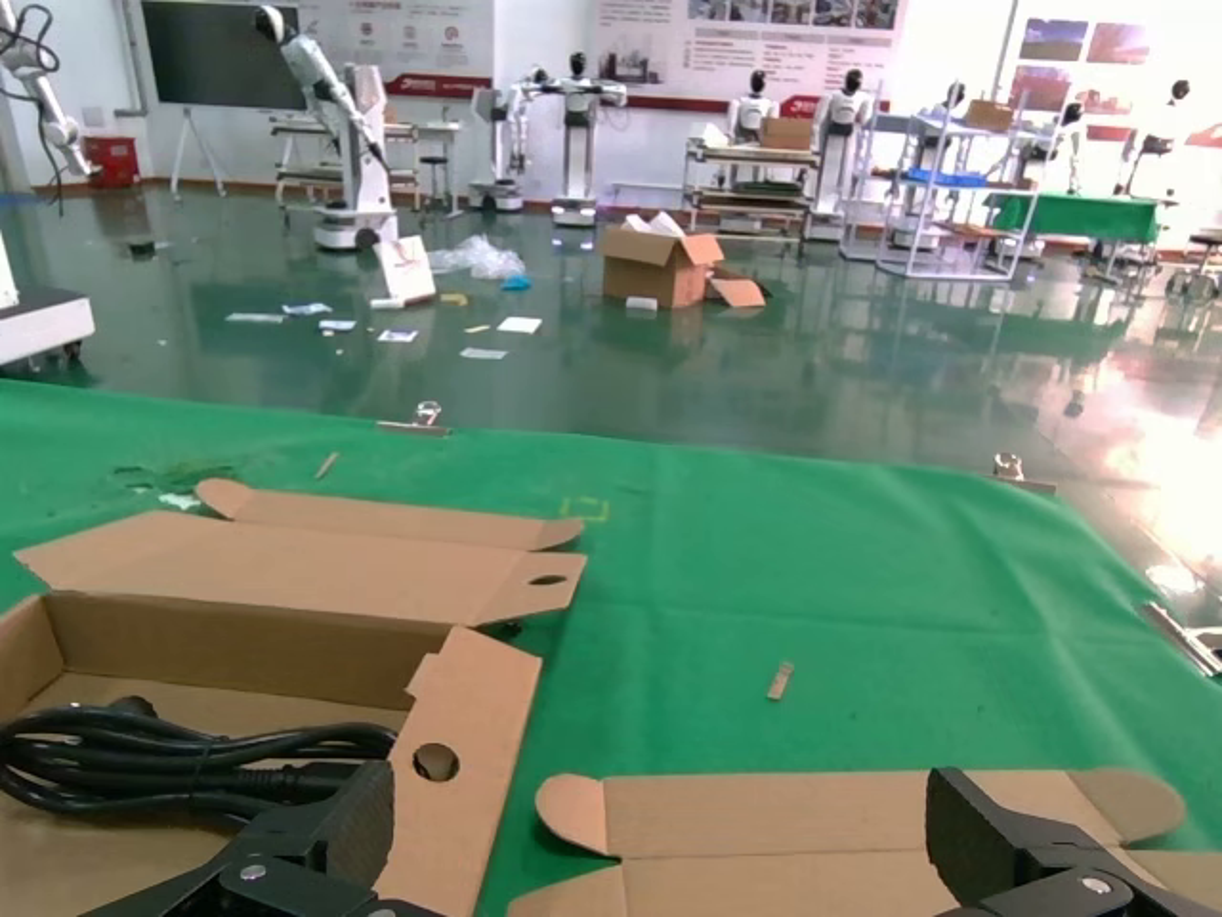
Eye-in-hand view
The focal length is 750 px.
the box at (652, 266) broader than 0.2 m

Yes

